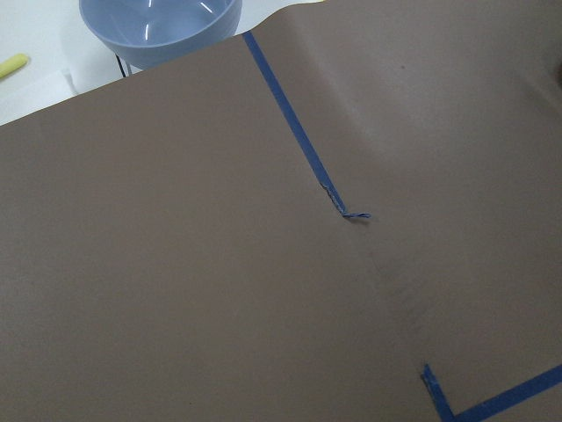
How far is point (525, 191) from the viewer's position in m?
0.338

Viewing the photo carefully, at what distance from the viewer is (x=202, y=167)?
0.377m

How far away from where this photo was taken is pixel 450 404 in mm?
284

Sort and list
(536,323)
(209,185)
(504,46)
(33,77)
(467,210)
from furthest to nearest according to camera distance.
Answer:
(33,77) → (504,46) → (209,185) → (467,210) → (536,323)

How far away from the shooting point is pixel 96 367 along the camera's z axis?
0.318 m

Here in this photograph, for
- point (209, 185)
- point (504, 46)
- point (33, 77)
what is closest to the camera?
point (209, 185)

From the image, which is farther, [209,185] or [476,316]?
[209,185]

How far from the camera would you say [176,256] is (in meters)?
0.346

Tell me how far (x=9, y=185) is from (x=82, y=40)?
28.5cm

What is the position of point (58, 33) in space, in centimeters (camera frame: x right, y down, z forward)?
(-32.1, -25.8, 58.5)

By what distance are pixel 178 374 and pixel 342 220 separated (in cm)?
17.7

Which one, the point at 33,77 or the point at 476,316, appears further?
the point at 33,77

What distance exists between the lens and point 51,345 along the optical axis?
32.8 centimetres

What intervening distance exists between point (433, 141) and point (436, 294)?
13.7 cm

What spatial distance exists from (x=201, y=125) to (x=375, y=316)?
237mm

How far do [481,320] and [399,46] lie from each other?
0.270 metres

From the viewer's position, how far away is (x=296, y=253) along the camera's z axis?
0.337 m

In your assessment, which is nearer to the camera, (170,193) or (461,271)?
(461,271)

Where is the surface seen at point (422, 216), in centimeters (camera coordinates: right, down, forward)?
(11.7, 0.3, 33.8)

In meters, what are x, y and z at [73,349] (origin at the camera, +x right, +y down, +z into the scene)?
(-0.166, 0.108, 0.325)

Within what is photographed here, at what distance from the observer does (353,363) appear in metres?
0.301

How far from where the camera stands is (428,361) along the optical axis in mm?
296

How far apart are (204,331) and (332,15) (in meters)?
0.342
